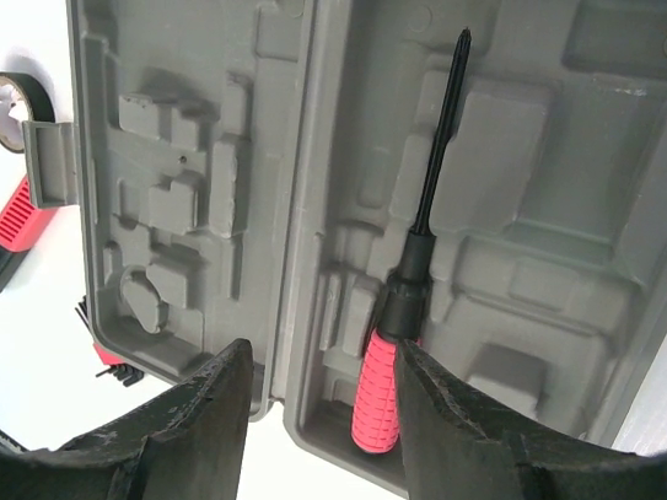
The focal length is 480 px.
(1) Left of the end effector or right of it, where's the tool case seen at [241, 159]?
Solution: Left.
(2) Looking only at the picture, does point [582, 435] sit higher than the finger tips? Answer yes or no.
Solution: No.
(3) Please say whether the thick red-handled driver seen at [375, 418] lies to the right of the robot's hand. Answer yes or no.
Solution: Yes.
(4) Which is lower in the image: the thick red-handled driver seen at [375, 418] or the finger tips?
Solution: The thick red-handled driver seen at [375, 418].
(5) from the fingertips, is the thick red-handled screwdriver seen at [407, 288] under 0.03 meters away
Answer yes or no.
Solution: No.
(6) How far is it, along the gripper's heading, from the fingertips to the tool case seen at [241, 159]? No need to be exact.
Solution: Approx. 9 centimeters.
